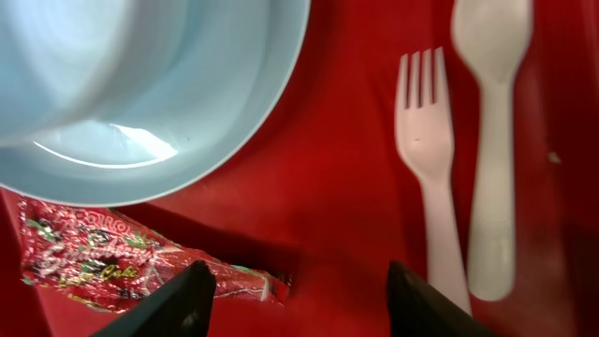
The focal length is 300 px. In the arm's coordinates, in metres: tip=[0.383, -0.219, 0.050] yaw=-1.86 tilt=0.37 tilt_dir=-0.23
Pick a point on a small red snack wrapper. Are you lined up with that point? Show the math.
Small red snack wrapper: at (96, 256)
Going straight down, the gripper lands at: (300, 228)
Offset right in the picture ≈ -0.094 m
Offset up in the picture ≈ -0.012 m
Picture right, in the arm's axes = (cos(yaw), sin(yaw)) = (cos(-1.86), sin(-1.86)) = (-0.285, -0.958)
Picture up, in the arm's axes = (-sin(yaw), cos(yaw)) = (0.958, -0.285)
Move = offset right · picture right + offset up · picture up = -0.094 · (-0.285, -0.958) + (-0.012) · (0.958, -0.285) = (0.015, 0.093) m
New position = tip + move = (0.383, -0.219) + (0.015, 0.093) = (0.398, -0.126) m
Length of the move = √(0.015² + 0.093²) = 0.094 m
Lined up (within 0.02 m)? 0.094 ≥ 0.02, so no
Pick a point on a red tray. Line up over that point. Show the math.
Red tray: at (306, 209)
Going straight down, the gripper lands at: (300, 228)
Offset right in the picture ≈ 0.003 m
Offset up in the picture ≈ 0.009 m
Picture right, in the arm's axes = (cos(yaw), sin(yaw)) = (cos(-1.86), sin(-1.86)) = (-0.285, -0.958)
Picture up, in the arm's axes = (-sin(yaw), cos(yaw)) = (0.958, -0.285)
Move = offset right · picture right + offset up · picture up = 0.003 · (-0.285, -0.958) + 0.009 · (0.958, -0.285) = (0.008, -0.005) m
New position = tip + move = (0.383, -0.219) + (0.008, -0.005) = (0.391, -0.224) m
Length of the move = √(0.008² + (-0.005)²) = 0.009 m
Lined up to begin with (within 0.02 m)? 0.009 < 0.02, so yes
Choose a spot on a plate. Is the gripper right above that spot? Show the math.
Plate: at (117, 160)
Going straight down, the gripper lands at: (300, 228)
Offset right in the picture ≈ -0.086 m
Offset up in the picture ≈ 0.032 m
Picture right, in the arm's axes = (cos(yaw), sin(yaw)) = (cos(-1.86), sin(-1.86)) = (-0.285, -0.958)
Picture up, in the arm's axes = (-sin(yaw), cos(yaw)) = (0.958, -0.285)
Move = offset right · picture right + offset up · picture up = -0.086 · (-0.285, -0.958) + 0.032 · (0.958, -0.285) = (0.055, 0.073) m
New position = tip + move = (0.383, -0.219) + (0.055, 0.073) = (0.438, -0.146) m
Length of the move = √(0.055² + 0.073²) = 0.091 m
Lined up (within 0.02 m)? 0.091 ≥ 0.02, so no
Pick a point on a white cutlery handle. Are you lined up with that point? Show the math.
White cutlery handle: at (491, 263)
Going straight down, the gripper lands at: (300, 228)
Offset right in the picture ≈ 0.091 m
Offset up in the picture ≈ -0.014 m
Picture right, in the arm's axes = (cos(yaw), sin(yaw)) = (cos(-1.86), sin(-1.86)) = (-0.285, -0.958)
Picture up, in the arm's axes = (-sin(yaw), cos(yaw)) = (0.958, -0.285)
Move = offset right · picture right + offset up · picture up = 0.091 · (-0.285, -0.958) + (-0.014) · (0.958, -0.285) = (-0.039, -0.083) m
New position = tip + move = (0.383, -0.219) + (-0.039, -0.083) = (0.344, -0.302) m
Length of the move = √((-0.039)² + (-0.083)²) = 0.092 m
Lined up (within 0.02 m)? 0.092 ≥ 0.02, so no
